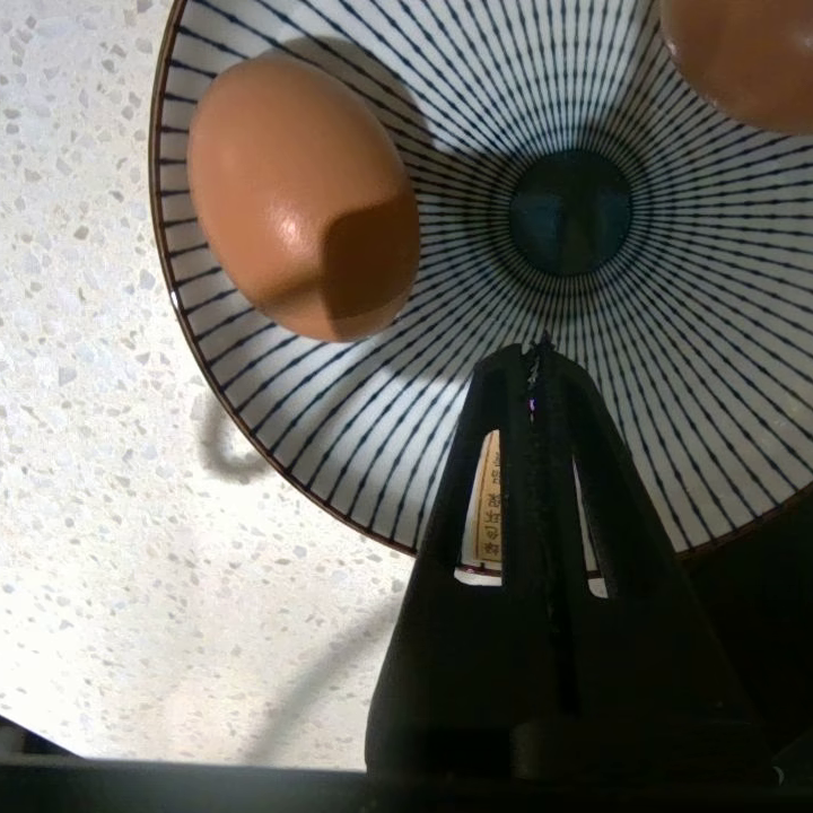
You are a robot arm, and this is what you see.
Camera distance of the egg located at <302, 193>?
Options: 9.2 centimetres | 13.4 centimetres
13.4 centimetres
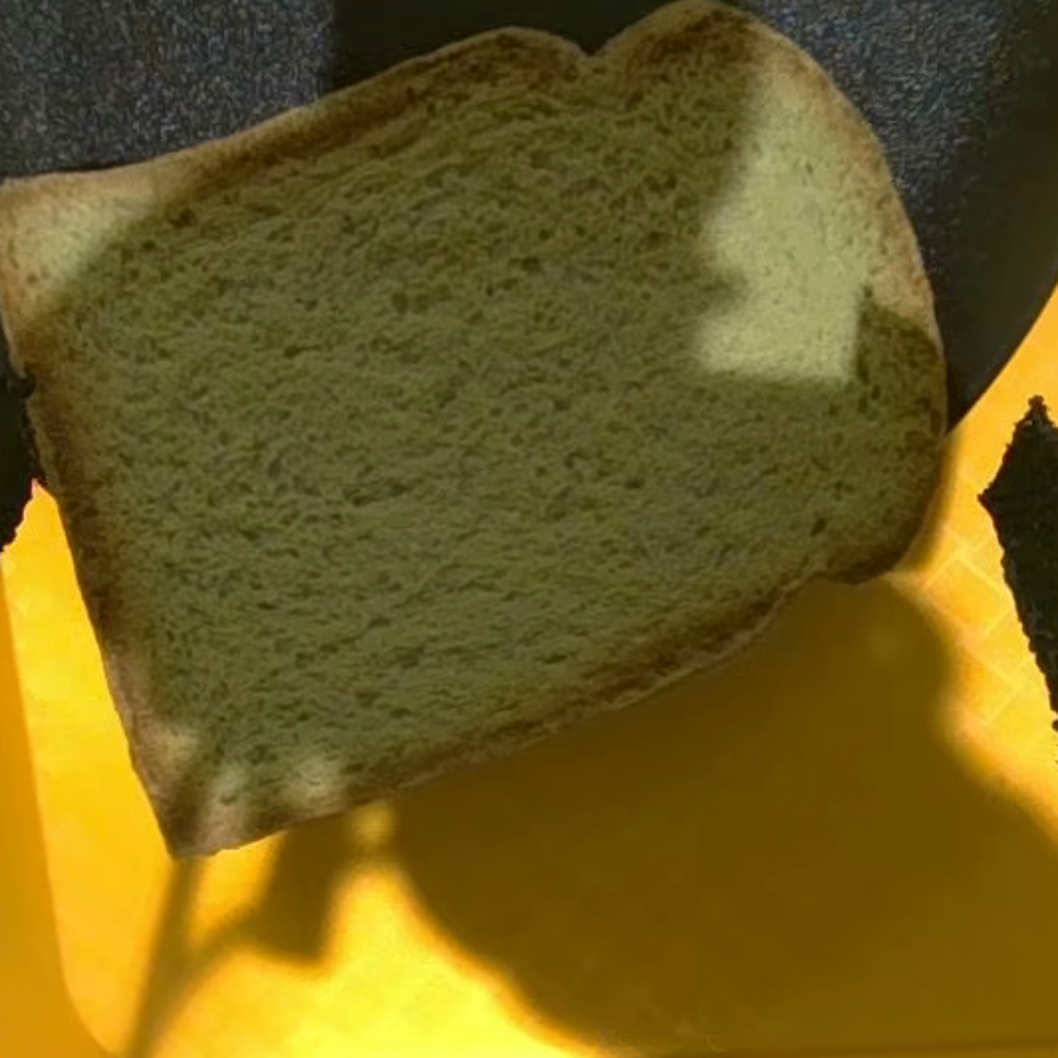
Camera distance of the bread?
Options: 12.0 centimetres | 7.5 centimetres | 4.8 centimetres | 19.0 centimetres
19.0 centimetres
